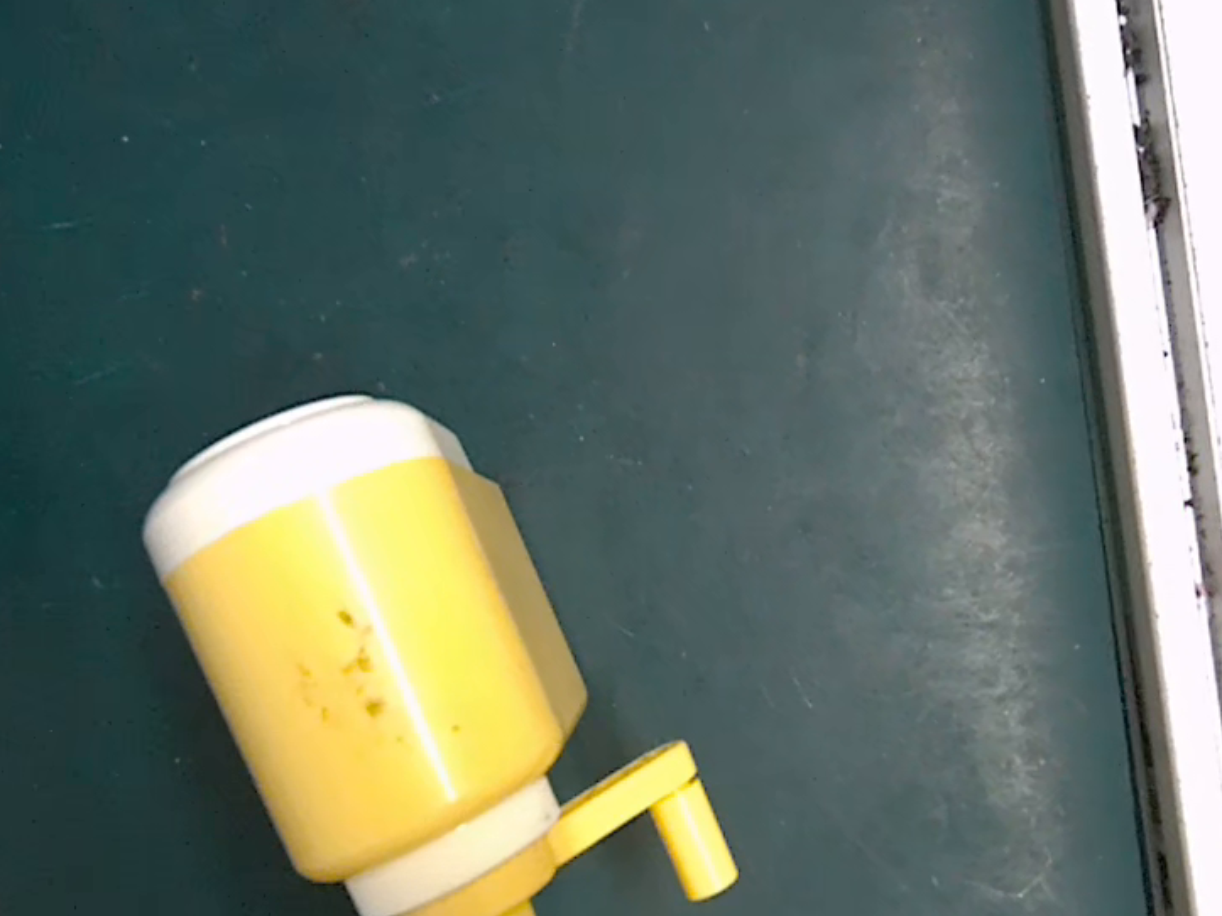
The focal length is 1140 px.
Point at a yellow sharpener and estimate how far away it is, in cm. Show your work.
Pixel: (337, 546)
Opposite edges: (304, 406), (532, 896)
Size in the image = √((532 − 304)² + (896 − 406)²) = 540 px
True size ≈ 7.8 cm
Depth = focal length × true size ÷ size in the image = 1140 × 7.8 ÷ 540 = 16.5 cm
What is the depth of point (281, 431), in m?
0.16
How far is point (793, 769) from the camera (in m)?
0.25
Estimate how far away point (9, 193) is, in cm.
24.2
